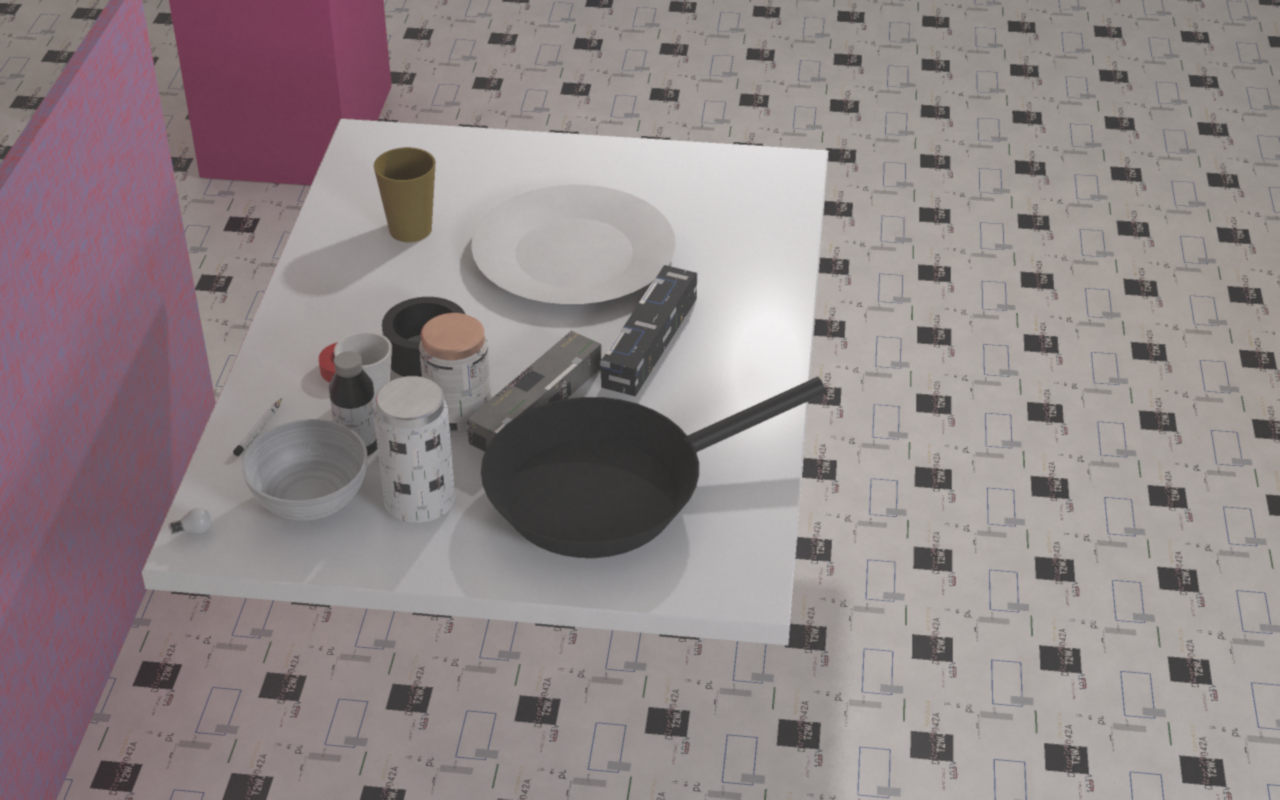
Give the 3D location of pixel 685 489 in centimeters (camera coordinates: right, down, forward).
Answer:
(5.0, 9.8, 214.2)

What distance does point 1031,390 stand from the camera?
3.254 meters

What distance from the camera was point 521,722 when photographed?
270.7 cm

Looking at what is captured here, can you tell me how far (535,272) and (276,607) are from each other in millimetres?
730

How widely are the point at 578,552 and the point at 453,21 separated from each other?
2352 mm

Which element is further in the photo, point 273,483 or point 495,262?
point 495,262

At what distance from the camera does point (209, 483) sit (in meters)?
2.186

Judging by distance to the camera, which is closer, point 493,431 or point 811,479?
point 493,431

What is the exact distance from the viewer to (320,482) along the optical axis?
7.158ft

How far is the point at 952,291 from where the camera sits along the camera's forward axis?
11.357 feet

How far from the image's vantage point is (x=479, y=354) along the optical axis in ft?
7.210

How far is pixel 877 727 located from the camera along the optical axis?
270.0cm

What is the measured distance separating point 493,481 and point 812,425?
112.9 centimetres

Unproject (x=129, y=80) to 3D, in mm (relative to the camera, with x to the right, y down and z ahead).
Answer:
(-698, -437, 2669)

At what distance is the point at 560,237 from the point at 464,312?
24.5 centimetres

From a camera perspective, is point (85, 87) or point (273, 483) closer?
point (273, 483)

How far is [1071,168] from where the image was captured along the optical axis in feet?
12.339
